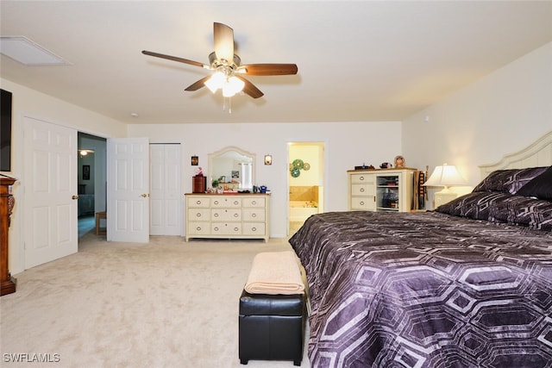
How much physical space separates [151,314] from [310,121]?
13.6 feet

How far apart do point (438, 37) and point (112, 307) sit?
3637 millimetres

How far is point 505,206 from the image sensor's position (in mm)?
1853

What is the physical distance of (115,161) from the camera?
4715 millimetres

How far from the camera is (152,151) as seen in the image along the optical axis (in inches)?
207

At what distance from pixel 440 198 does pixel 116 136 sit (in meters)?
5.63

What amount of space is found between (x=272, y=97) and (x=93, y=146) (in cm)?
508

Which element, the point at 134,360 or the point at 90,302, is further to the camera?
the point at 90,302

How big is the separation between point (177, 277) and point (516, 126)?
3950 millimetres

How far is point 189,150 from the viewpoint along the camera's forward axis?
5199 mm

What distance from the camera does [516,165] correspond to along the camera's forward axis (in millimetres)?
2449

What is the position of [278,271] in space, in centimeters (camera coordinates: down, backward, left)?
(61, -171, -1)

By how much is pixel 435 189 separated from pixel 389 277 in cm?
355

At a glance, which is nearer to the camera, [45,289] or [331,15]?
[331,15]

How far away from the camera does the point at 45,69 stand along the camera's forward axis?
2668 mm

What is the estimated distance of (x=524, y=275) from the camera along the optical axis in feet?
3.21

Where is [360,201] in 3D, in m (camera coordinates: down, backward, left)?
(0.32, -4.54, -1.56)

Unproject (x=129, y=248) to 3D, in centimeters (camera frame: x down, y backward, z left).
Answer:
(109, -416, 245)

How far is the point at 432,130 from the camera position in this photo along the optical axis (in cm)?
391

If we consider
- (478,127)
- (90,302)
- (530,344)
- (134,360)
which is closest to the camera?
(530,344)

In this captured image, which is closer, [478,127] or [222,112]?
[478,127]

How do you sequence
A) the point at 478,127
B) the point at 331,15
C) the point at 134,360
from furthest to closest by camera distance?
the point at 478,127 > the point at 331,15 > the point at 134,360

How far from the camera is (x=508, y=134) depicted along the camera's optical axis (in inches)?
102
